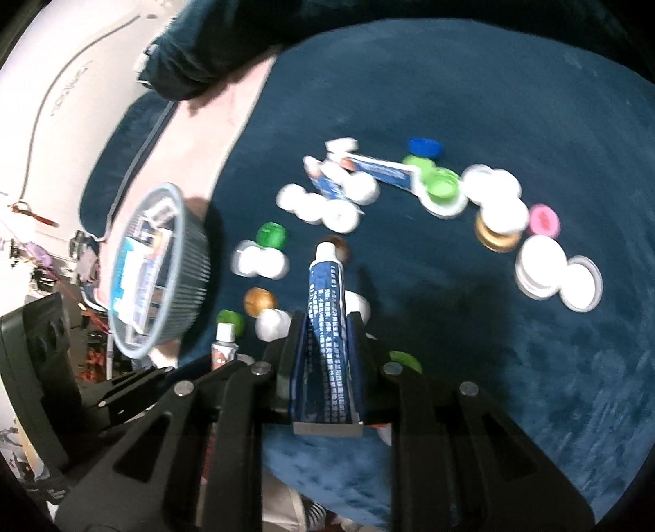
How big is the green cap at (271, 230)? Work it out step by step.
Actual size ≈ 2.7 cm
Edge pixels: (269, 247), (273, 222)
Size in the image = √((273 − 269)² + (247 − 222)²) = 25 px
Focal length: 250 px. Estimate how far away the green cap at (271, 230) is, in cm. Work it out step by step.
Distance = focal length × actual size ÷ size in the image = 250 × 2.7 ÷ 25 = 27.0 cm
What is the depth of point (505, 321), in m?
0.15
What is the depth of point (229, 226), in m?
0.32
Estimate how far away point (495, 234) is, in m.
0.16
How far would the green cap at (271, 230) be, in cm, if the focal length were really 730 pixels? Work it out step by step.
Distance = focal length × actual size ÷ size in the image = 730 × 2.7 ÷ 25 = 78.8 cm
